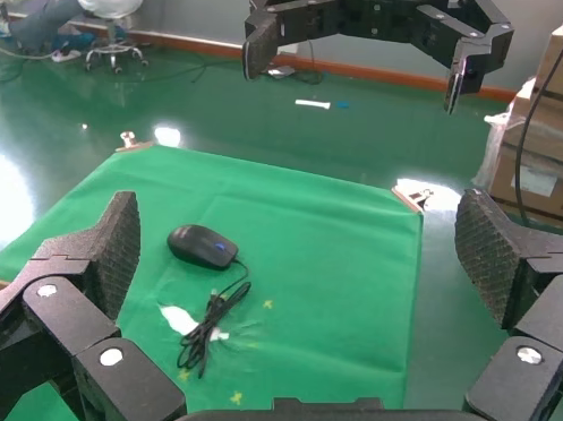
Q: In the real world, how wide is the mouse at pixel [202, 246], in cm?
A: Best guess: 5 centimetres.
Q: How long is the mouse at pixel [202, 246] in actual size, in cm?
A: About 10 centimetres, I think.
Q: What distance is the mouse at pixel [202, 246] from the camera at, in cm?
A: 68 centimetres from the camera.
